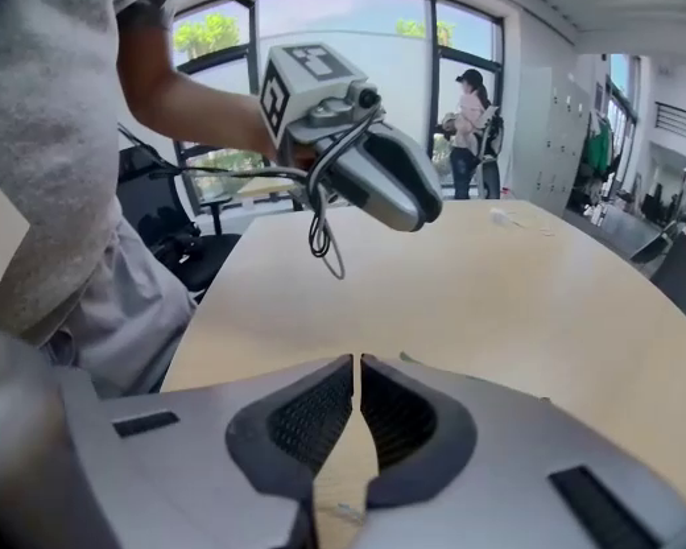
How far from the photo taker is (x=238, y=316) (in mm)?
254

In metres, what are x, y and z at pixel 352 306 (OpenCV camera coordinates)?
(0.012, 0.042, 0.256)

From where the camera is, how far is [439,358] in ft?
0.62

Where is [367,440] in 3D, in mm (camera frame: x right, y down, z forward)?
(18, 140, 142)

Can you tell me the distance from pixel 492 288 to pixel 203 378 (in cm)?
39.3

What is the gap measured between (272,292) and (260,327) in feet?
0.20

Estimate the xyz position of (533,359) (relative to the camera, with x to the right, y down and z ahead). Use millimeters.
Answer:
(210, 101, 161)

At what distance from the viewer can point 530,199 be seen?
148.8cm

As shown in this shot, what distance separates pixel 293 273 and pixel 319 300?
0.08 metres

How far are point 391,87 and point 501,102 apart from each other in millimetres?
1363

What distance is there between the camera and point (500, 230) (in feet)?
1.27

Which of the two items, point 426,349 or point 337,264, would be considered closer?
point 426,349

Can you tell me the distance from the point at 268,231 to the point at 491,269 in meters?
0.46

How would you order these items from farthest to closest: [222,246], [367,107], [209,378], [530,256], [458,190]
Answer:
[458,190] → [222,246] → [530,256] → [209,378] → [367,107]

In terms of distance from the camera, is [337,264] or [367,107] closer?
[367,107]

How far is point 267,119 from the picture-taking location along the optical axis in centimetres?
15.4

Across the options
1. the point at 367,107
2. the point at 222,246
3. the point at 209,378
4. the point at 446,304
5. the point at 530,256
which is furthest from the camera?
the point at 222,246

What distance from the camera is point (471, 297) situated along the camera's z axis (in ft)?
0.81

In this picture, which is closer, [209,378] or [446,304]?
[209,378]

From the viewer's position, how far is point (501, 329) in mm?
200

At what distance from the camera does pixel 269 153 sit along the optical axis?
0.649 ft

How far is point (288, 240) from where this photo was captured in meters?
0.40

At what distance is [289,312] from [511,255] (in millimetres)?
407
